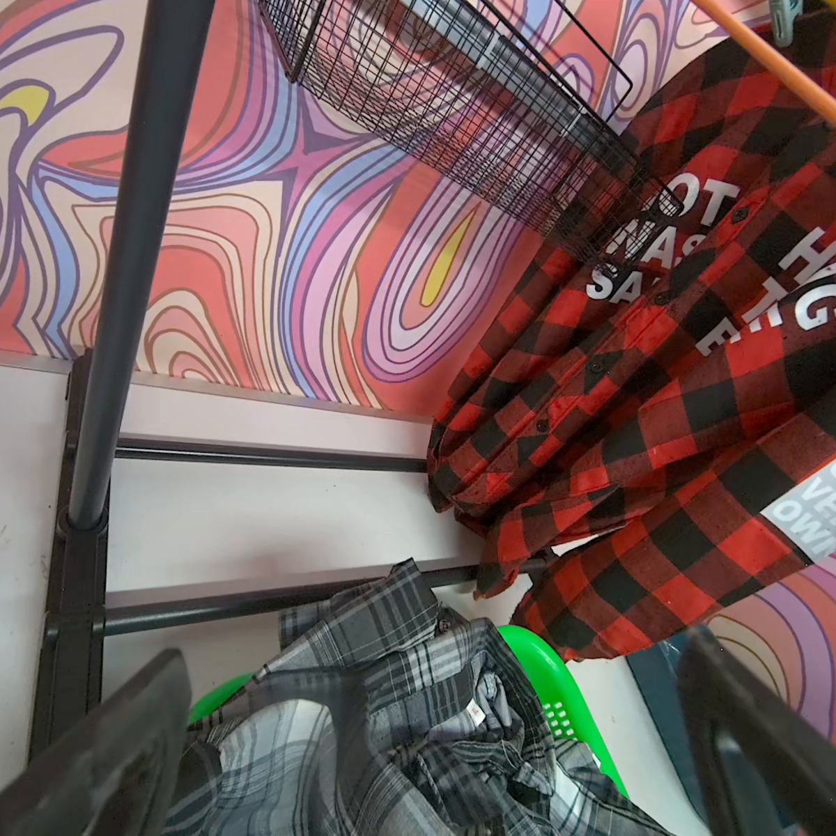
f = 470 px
Prompt: Forward gap along the gripper's pointing direction between gripper tips and the red-black shirt located at (756, 376), in centimeters? Tell me briefly.
Response: Around 28.1cm forward.

Prompt: How much left-right adjustment before the fingers are lined up with the red-black shirt located at (756, 376), in centimeters? Answer in a sentence.
Response: It comes to 27.2cm to the right.

